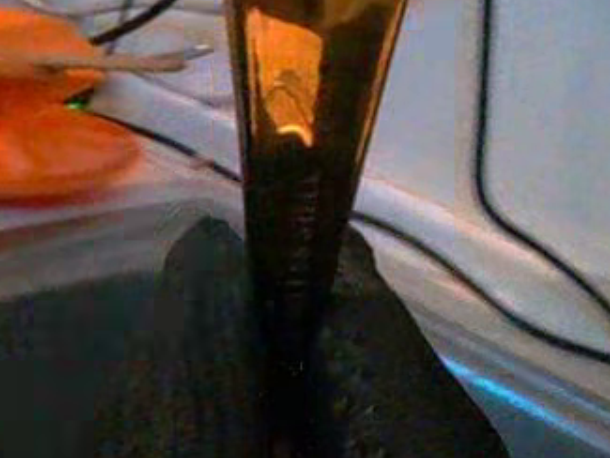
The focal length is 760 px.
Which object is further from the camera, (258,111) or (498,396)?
(498,396)

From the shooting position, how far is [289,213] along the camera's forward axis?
71 mm

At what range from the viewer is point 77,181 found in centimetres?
34.5

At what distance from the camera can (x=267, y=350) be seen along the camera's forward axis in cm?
7.9

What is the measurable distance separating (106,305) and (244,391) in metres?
0.265

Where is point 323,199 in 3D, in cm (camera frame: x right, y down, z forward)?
(0.1, -0.3, 7.0)

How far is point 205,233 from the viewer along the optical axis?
84 mm

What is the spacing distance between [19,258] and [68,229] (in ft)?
0.129

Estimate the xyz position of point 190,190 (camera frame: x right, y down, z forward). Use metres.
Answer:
(-0.068, -0.023, 0.435)

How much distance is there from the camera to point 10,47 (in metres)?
0.402

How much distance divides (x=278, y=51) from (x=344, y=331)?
28 millimetres

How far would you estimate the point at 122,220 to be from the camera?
360 mm

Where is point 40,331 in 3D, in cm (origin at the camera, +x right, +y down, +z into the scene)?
(-10.4, 4.0, 28.6)

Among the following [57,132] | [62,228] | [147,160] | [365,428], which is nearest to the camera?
[365,428]

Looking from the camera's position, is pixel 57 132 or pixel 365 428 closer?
pixel 365 428

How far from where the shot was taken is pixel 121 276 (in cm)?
32.0

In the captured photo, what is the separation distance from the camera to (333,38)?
0.065 m

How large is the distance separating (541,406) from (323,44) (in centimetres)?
31.1

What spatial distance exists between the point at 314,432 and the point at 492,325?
350 mm

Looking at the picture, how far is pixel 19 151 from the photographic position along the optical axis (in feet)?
1.188

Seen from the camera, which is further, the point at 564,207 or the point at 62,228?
the point at 564,207

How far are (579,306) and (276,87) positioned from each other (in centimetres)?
37.7

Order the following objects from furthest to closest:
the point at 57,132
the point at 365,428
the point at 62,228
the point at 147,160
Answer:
the point at 147,160
the point at 57,132
the point at 62,228
the point at 365,428
